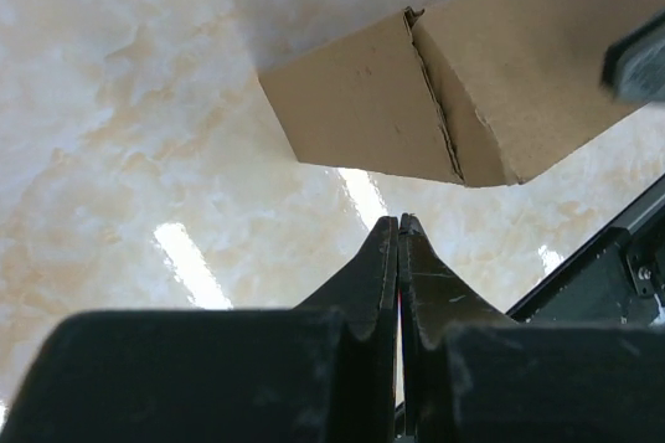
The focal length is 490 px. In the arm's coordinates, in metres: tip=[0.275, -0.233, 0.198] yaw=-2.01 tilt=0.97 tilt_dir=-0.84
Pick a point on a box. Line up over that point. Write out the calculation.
Box: pixel (470, 91)
Going straight down, the gripper lands at: (260, 194)
Offset right in the picture ≈ 0.015 m
Offset up in the picture ≈ 0.040 m
Picture right, in the arm's axes = (cos(yaw), sin(yaw)) = (cos(-2.01), sin(-2.01)) = (-0.425, -0.905)
Picture up, in the arm's axes = (-sin(yaw), cos(yaw)) = (0.905, -0.425)
Move = offset right × picture right + offset up × picture up = 0.015 × (-0.425, -0.905) + 0.040 × (0.905, -0.425) = (0.030, -0.031) m
Target = tip + move = (0.275, -0.233) + (0.030, -0.031) = (0.305, -0.264) m
Length of the move = √(0.030² + (-0.031)²) = 0.043 m
Lined up before moving (within 0.02 m)? 0.043 ≥ 0.02, so no
